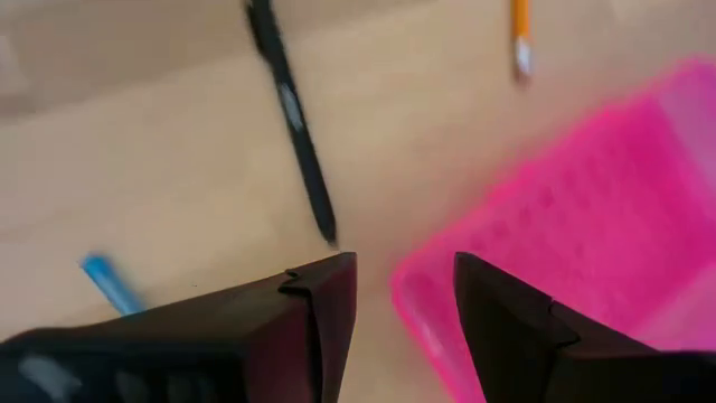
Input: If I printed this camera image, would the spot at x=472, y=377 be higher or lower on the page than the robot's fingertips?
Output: lower
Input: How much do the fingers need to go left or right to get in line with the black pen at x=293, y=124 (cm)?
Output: left: 4.5 cm
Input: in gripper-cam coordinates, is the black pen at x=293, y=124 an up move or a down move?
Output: up
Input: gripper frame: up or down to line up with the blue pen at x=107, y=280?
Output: down
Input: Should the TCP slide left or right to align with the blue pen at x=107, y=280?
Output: left
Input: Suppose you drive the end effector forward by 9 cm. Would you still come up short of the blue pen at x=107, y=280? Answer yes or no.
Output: no
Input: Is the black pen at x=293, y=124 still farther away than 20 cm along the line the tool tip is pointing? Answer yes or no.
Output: no
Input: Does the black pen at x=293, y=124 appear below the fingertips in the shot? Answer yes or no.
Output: no
